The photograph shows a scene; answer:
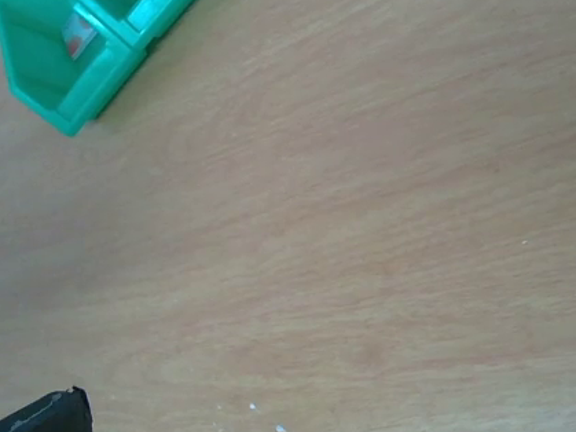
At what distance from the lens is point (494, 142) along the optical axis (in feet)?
1.020

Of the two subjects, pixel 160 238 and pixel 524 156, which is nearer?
pixel 524 156

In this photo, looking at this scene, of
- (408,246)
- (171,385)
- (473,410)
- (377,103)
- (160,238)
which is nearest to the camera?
(473,410)

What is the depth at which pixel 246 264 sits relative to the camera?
41.8 cm

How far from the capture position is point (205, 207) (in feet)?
1.500

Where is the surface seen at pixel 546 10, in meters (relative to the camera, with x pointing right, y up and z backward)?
(0.151, 0.120, -0.304)

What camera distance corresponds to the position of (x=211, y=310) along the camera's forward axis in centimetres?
43.4

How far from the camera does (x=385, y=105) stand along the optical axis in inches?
14.27

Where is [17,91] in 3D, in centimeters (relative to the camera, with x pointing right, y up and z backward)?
(-25.8, 11.9, -54.0)

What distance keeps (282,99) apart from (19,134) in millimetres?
411

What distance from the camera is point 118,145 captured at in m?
0.548

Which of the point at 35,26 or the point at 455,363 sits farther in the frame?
the point at 35,26

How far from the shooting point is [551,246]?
28.2 centimetres

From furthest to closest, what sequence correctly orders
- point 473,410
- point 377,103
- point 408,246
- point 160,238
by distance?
point 160,238 → point 377,103 → point 408,246 → point 473,410

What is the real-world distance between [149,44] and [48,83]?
0.117 m

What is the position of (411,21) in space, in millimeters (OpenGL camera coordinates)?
(84, 131, -361)

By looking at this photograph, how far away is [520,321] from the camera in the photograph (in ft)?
0.938

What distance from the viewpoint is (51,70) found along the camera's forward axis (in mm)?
590

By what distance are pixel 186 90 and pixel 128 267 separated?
17.0 cm

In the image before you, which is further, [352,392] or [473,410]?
[352,392]

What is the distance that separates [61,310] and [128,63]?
25.5 cm

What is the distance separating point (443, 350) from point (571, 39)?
7.56 inches

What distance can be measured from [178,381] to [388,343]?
0.643 feet
